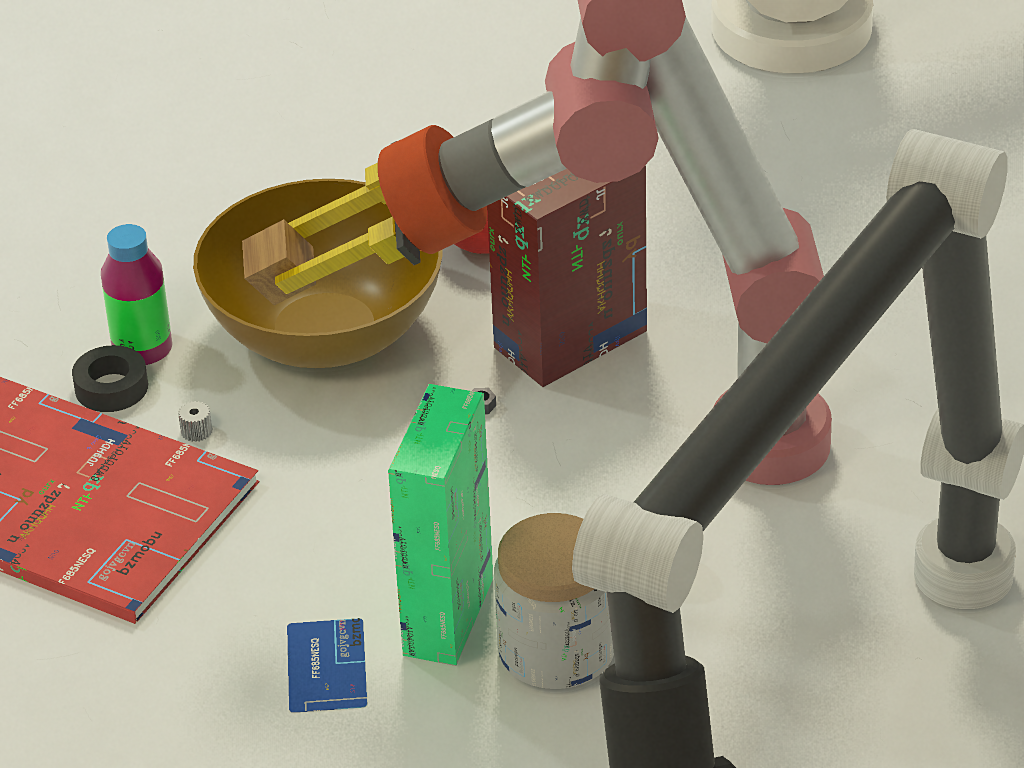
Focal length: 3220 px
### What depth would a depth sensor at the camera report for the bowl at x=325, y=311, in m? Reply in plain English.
The depth is 2.54 m.

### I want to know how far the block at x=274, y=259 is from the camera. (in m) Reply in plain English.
Close to 2.22 m.

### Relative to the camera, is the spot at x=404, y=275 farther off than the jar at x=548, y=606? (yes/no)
Yes

